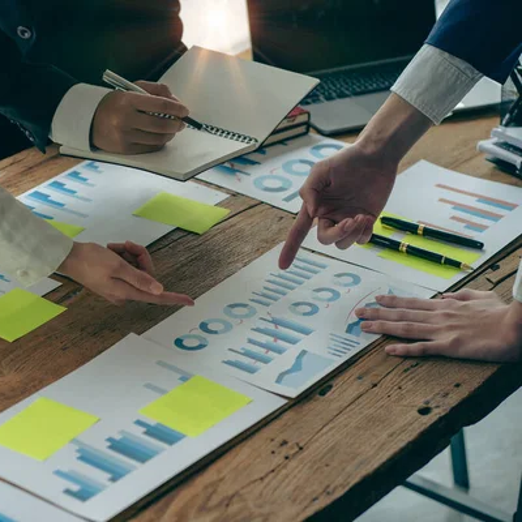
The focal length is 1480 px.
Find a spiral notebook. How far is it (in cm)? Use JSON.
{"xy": [219, 110], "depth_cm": 173.8}
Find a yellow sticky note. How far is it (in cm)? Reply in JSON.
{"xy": [195, 406], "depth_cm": 133.7}
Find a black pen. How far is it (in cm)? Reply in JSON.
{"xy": [418, 252], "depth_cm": 155.2}
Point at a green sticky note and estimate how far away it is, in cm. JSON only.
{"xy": [42, 428], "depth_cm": 132.0}
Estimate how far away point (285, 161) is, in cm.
178.7
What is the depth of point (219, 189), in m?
1.729
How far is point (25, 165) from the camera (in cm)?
181.6
